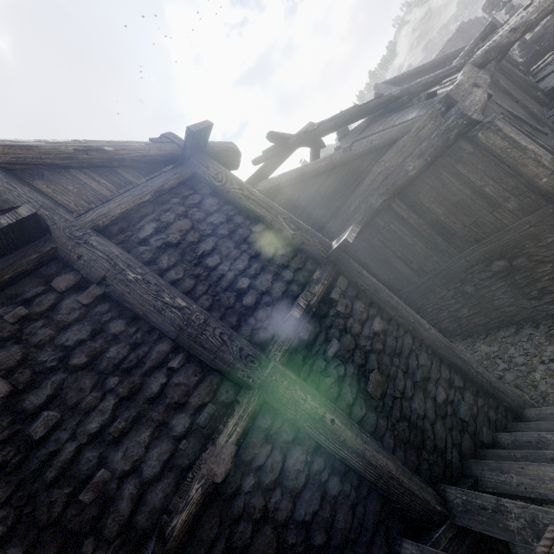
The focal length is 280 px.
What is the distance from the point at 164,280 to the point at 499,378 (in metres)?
7.10

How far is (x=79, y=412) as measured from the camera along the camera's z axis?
256cm

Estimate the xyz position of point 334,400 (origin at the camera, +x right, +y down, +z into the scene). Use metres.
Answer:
(0.74, 1.58, 3.55)

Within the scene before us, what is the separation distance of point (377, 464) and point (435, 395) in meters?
1.88

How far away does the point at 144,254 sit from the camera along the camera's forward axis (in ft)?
11.7

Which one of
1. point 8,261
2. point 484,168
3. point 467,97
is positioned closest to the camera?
point 8,261

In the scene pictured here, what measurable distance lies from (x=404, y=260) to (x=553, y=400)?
395 centimetres

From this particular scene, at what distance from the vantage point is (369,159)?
21.7 feet

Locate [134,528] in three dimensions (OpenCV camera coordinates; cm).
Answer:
(-119, 210, 231)

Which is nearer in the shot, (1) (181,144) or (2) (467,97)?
(1) (181,144)

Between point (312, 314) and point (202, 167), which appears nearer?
point (312, 314)

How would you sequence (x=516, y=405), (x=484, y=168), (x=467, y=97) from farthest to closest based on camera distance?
(x=467, y=97) > (x=484, y=168) > (x=516, y=405)

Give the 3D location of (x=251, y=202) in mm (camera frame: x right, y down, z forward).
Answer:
(-426, -1250, 4625)

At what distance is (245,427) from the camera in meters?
2.93

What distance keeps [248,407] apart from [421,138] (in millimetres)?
6058

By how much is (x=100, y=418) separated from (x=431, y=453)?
4134 mm

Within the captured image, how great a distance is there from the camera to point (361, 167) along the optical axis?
6809mm

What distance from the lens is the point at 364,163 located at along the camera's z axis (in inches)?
264

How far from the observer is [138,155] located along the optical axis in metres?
4.20

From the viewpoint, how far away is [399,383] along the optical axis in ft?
13.7

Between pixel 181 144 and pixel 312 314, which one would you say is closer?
pixel 312 314

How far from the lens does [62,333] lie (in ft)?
9.24

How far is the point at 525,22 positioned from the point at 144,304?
11380mm
